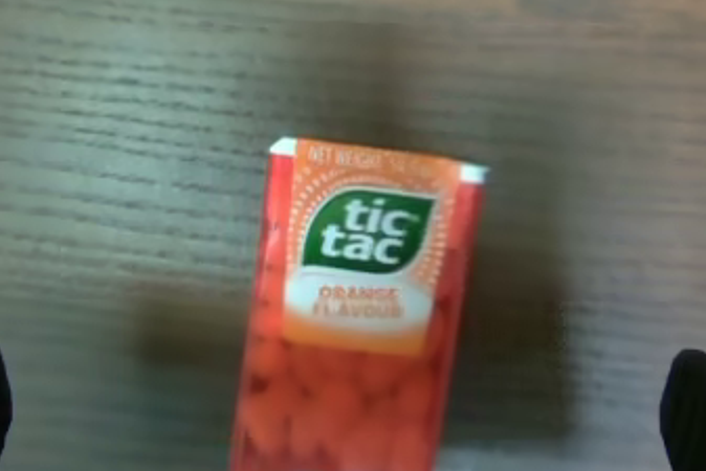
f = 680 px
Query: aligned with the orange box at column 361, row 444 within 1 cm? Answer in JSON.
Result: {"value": false}
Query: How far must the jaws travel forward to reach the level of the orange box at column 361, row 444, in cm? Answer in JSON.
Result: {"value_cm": 0.9}
